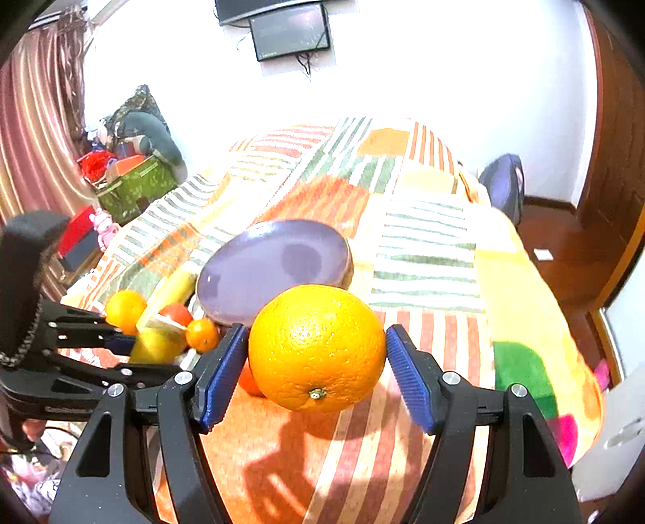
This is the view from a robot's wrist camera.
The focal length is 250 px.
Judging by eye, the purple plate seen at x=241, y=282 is 29.6 cm from the camera.
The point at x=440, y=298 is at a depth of 23.6 cm.
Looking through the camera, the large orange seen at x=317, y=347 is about 9.1 cm away.
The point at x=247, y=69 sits 103.1 cm from the camera.
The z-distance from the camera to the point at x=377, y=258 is 28.1 cm.
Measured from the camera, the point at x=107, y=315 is 22.6 cm away.
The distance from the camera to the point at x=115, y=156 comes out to 112.4 cm.
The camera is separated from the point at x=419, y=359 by 8.3 cm.
